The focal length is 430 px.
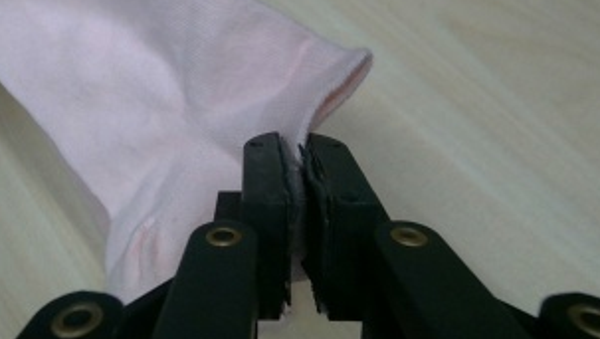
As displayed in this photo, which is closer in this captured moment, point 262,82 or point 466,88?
point 262,82

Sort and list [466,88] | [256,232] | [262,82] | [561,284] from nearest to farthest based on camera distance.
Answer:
[256,232] → [262,82] → [561,284] → [466,88]

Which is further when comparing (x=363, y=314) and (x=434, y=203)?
(x=434, y=203)

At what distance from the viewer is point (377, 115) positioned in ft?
0.643

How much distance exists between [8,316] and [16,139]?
0.081m

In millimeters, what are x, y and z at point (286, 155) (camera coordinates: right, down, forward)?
(-3, -3, 98)

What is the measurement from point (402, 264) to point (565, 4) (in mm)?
203

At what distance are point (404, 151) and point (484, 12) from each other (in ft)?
0.269

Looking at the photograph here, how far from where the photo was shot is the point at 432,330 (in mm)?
54

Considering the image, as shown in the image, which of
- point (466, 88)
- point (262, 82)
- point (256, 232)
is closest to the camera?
point (256, 232)

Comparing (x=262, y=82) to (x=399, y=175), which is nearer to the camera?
(x=262, y=82)

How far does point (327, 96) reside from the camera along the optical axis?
0.105 metres

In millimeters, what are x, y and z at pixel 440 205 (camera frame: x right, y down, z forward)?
(57, 14, 184)

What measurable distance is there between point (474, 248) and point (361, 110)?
7.3 centimetres

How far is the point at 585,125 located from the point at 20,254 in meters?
0.249

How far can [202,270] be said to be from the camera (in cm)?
6.2

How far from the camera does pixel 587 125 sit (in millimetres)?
193

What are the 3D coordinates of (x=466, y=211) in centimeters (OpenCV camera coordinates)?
(6.7, 1.6, 18.3)

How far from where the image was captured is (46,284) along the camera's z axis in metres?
0.175

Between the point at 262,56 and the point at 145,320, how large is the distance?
0.253 feet

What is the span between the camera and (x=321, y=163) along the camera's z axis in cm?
8.9

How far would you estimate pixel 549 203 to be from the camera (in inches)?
7.25

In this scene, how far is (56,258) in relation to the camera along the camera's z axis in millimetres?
178
